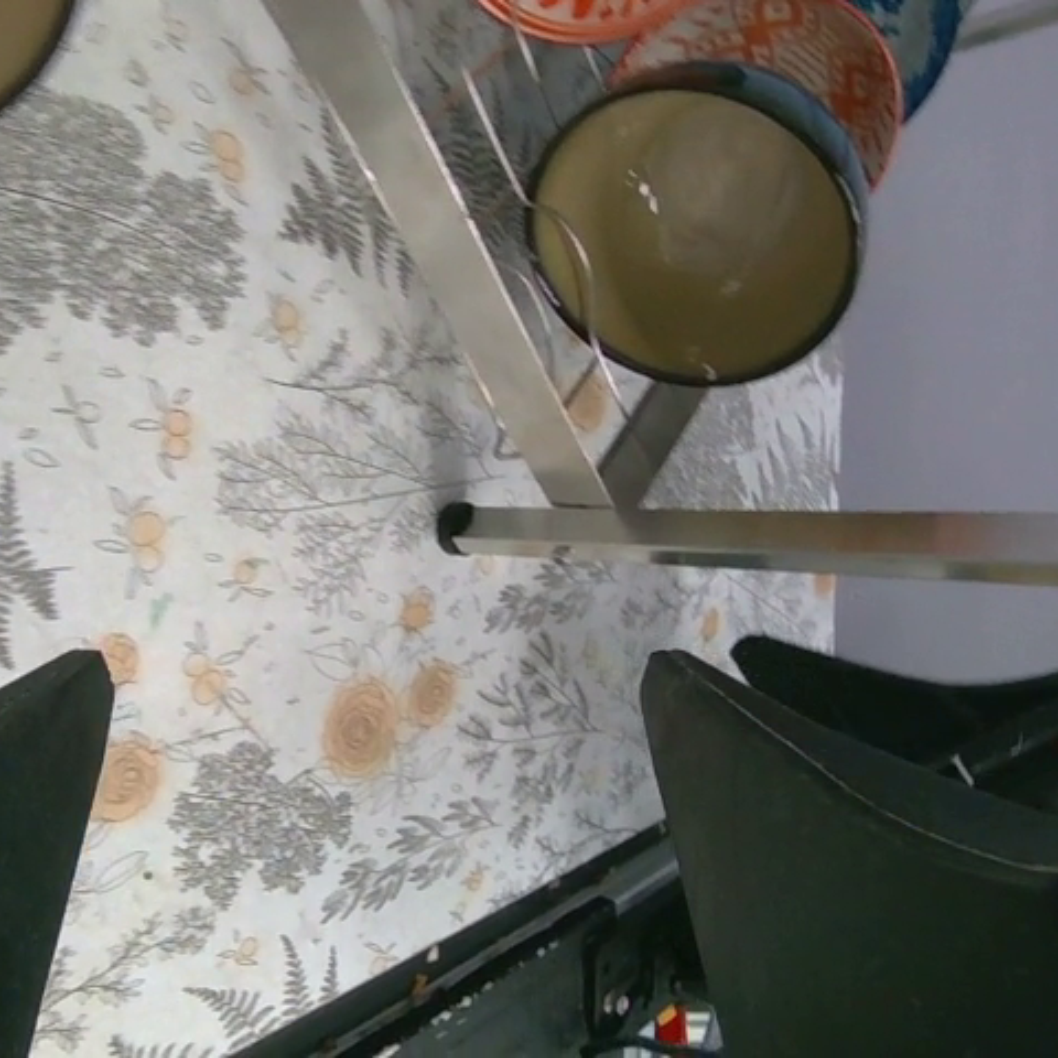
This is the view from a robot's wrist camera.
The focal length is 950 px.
[request] need width of the dark bowl located at (697, 331)
[reply] That'd be about 4.8 in.
[request] How far does the camera sit from the orange patterned bowl located at (840, 65)?
[reply] Roughly 13.9 in.
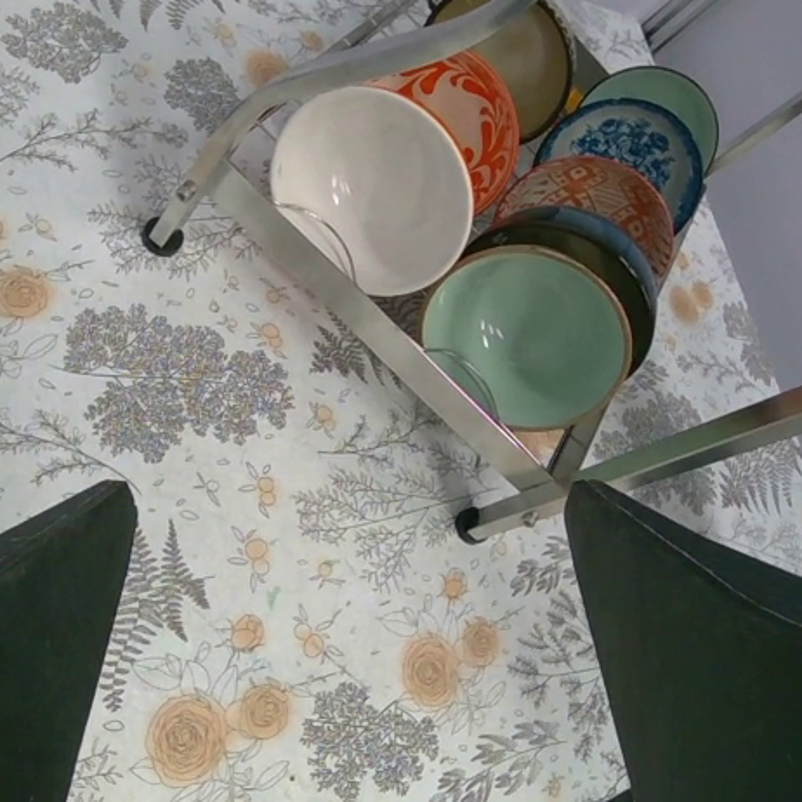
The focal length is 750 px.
[request] need width of the pale green bowl located at (521, 311)
[reply] That'd be about 4.6 in.
[request] How far does the camera sit from the blue-and-white bowl located at (629, 132)?
[reply] Roughly 20.2 in.
